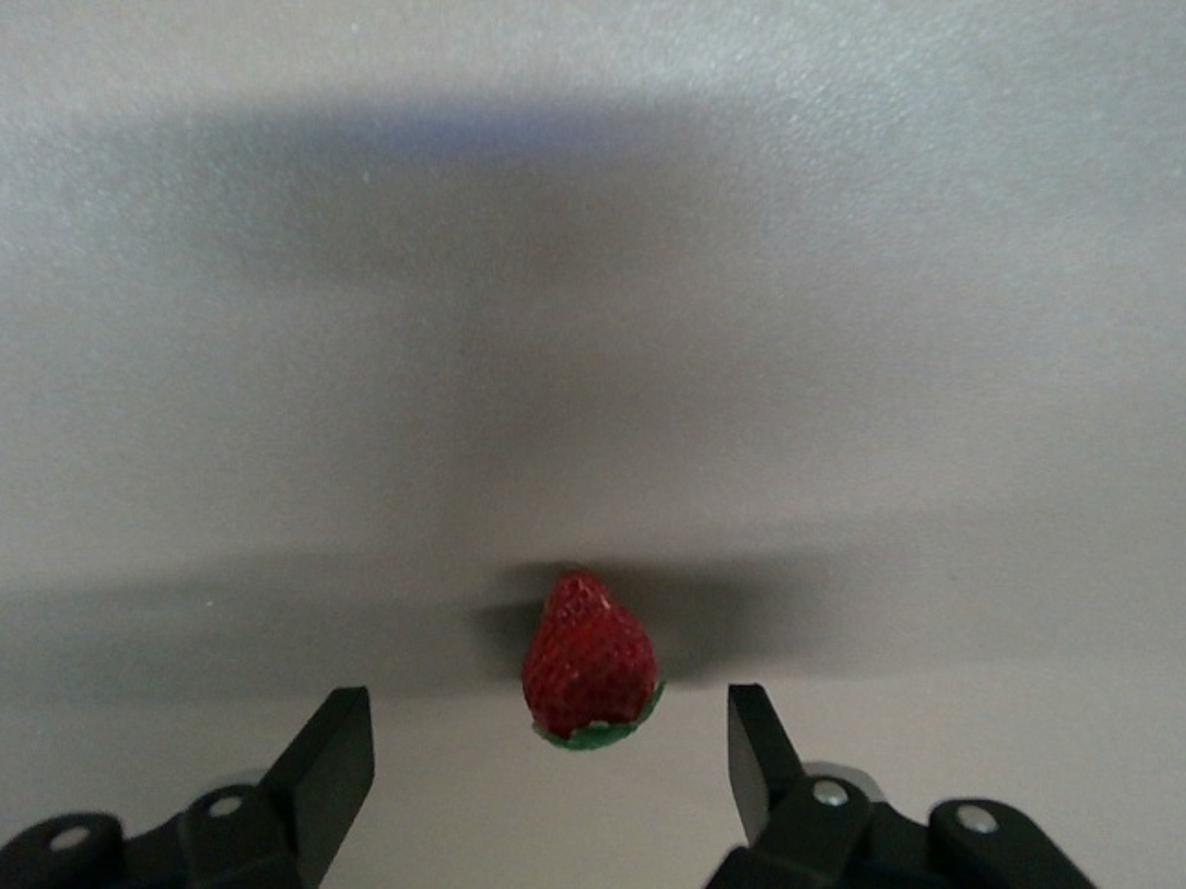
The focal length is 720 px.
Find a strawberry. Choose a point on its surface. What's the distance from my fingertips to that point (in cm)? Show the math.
Where the fingertips would meet: at (550, 708), depth ≈ 16.4 cm
Strawberry: at (590, 689), depth ≈ 15.0 cm
Forward = object depth - fingertip depth = 15.0 - 16.4 = -1.4 cm
Right of the fingertips ≈ 0.9 cm
Down from the fingertips ≈ -0.9 cm
Total distance = sqrt(forward^2 + right^2 + down^2) = sqrt((-1.4)^2 + 0.9^2 + (-0.9)^2) = 1.9 cm
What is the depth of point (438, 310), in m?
0.14
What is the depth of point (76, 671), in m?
0.18
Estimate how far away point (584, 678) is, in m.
0.15
